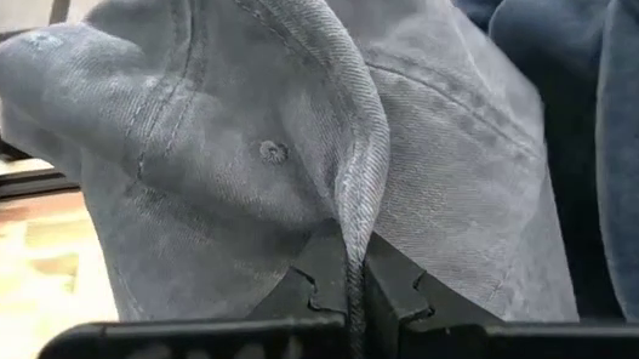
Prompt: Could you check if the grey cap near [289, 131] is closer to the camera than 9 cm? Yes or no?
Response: no

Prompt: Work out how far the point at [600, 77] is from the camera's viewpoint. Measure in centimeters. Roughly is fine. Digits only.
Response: 12

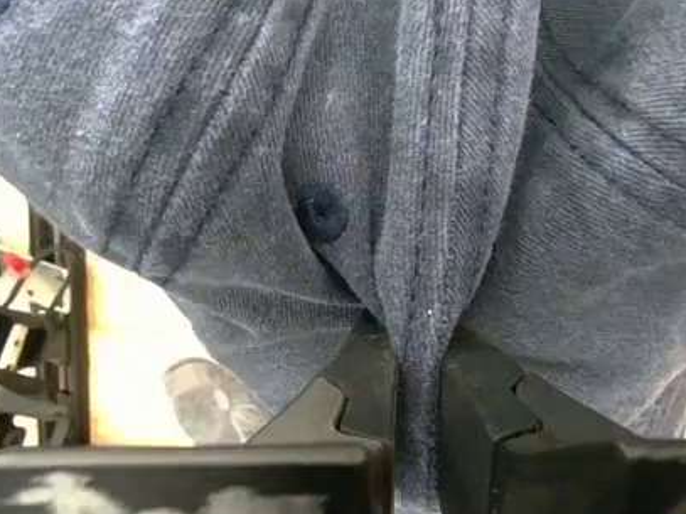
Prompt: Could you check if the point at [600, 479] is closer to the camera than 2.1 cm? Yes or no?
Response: no

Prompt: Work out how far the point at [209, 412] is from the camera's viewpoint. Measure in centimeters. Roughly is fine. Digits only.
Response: 42

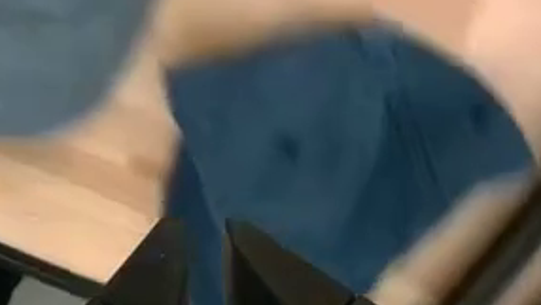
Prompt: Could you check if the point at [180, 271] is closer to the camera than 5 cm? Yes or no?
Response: no

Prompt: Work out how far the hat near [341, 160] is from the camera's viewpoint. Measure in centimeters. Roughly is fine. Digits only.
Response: 37

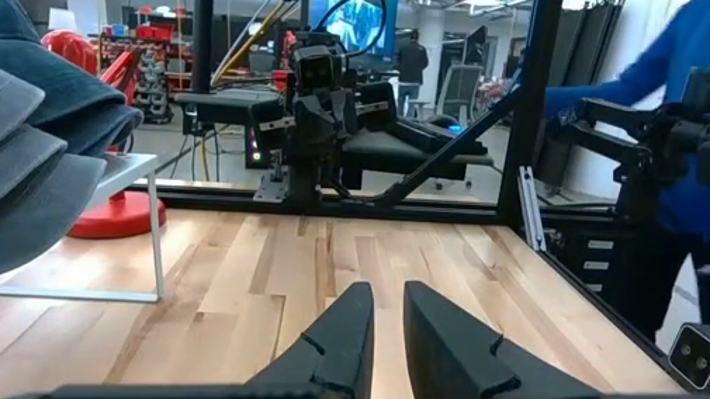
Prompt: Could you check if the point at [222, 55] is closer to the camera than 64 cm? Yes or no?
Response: no

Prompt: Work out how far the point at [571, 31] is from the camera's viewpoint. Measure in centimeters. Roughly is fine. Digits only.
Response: 359

